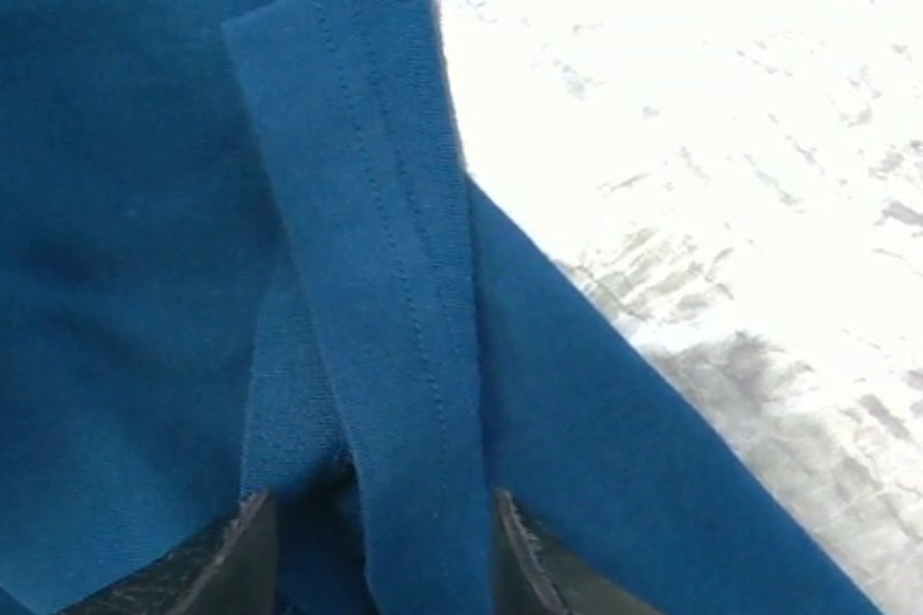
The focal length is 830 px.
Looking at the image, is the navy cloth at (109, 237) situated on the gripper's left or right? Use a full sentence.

Horizontally, the navy cloth at (109, 237) is offset from the gripper to the left.

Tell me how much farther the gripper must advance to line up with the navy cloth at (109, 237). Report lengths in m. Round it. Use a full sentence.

Along where the gripper points, the separation between its tips and the navy cloth at (109, 237) is 0.06 metres.

